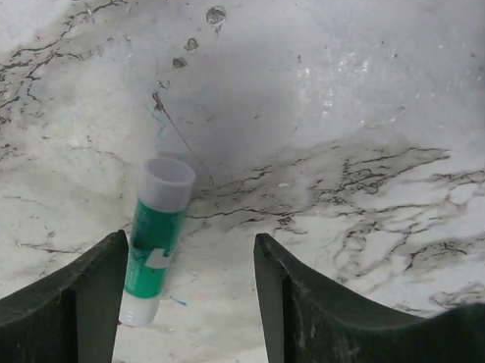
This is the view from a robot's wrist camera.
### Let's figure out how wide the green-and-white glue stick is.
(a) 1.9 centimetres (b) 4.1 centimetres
a

